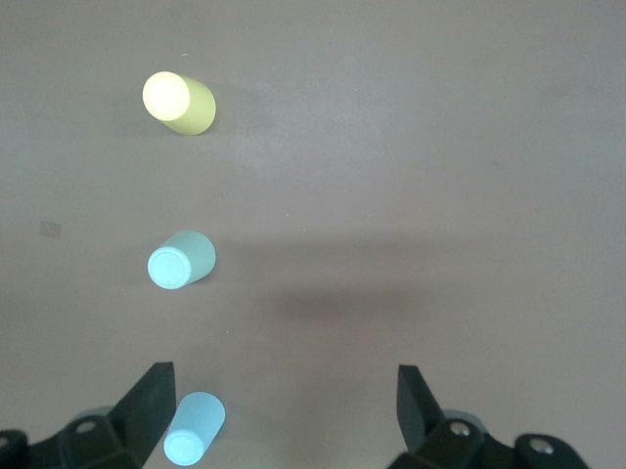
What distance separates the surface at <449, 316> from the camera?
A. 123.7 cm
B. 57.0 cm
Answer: B
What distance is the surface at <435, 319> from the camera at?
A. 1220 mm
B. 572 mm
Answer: B
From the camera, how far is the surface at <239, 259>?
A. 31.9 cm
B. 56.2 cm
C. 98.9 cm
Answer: B
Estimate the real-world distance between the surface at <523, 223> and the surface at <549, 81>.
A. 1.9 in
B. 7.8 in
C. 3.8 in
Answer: B
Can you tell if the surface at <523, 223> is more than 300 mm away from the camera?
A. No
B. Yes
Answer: B
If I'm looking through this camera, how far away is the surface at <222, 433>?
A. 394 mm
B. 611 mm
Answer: B
